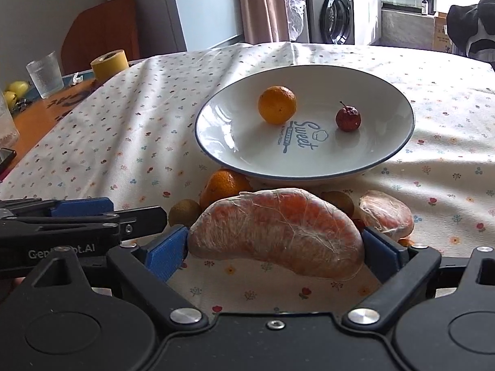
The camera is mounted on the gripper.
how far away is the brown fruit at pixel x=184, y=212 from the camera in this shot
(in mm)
about 210 millimeters

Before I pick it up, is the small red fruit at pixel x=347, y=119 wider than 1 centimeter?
yes

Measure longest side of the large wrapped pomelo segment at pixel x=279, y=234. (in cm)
about 7.5 centimeters

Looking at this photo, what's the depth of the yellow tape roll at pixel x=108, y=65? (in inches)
about 20.7 inches

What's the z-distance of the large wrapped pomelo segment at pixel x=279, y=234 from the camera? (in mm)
about 130 millimeters

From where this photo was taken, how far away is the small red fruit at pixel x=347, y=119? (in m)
about 0.286 meters

